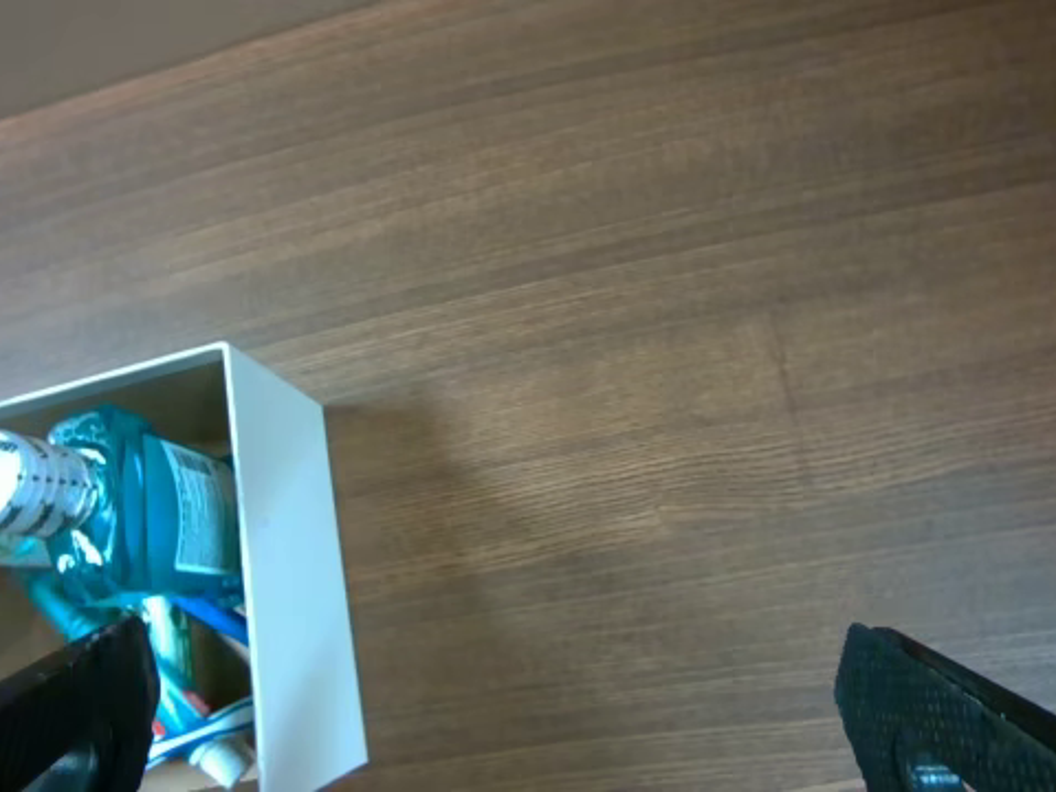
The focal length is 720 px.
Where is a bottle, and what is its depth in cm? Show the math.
Location: (108, 491)
Endpoints: (79, 414), (98, 604)
Size in the image = sqrt((98 - 79)**2 + (604 - 414)**2) = 191 px
Real size ~ 7.0 cm
Depth = focal length * real size / size in the image = 720 * 7.0 / 191 = 26.4 cm
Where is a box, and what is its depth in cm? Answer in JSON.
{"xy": [298, 663], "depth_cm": 29.3}
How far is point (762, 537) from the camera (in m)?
0.345
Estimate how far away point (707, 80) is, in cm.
42.7
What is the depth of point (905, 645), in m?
0.083
